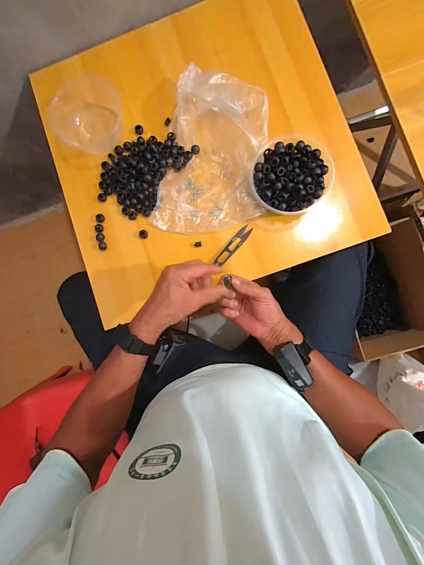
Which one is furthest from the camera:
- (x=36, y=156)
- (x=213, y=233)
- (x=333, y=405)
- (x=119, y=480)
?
(x=36, y=156)

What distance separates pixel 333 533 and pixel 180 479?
121 millimetres

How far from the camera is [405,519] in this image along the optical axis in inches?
8.50

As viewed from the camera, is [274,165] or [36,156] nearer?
[274,165]

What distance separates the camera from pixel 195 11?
52.7cm

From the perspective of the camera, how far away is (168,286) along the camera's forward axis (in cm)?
36.8

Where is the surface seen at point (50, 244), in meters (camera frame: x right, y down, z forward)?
(-0.759, -0.179, 1.157)

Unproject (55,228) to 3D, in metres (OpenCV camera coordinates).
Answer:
(-0.715, -0.245, 1.126)

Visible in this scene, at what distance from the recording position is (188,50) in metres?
0.525

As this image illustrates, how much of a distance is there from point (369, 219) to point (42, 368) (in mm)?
1419

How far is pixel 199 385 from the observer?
0.346 meters

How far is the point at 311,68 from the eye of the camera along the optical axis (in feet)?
1.619

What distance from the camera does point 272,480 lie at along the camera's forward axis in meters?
0.211

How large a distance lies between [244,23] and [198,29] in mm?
97

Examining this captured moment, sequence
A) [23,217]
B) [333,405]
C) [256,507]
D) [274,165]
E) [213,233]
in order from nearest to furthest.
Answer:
[256,507]
[333,405]
[274,165]
[213,233]
[23,217]

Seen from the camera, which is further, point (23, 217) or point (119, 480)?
point (23, 217)

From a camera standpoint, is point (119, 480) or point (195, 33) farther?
point (195, 33)

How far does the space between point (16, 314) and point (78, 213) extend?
37.14 inches

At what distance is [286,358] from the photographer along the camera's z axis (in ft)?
1.215

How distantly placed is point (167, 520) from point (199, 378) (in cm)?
18.6

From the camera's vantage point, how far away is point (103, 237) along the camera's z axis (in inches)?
20.32

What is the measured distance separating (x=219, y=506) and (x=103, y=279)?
437 mm

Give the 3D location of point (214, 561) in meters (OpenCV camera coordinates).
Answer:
(0.002, 0.176, 0.155)
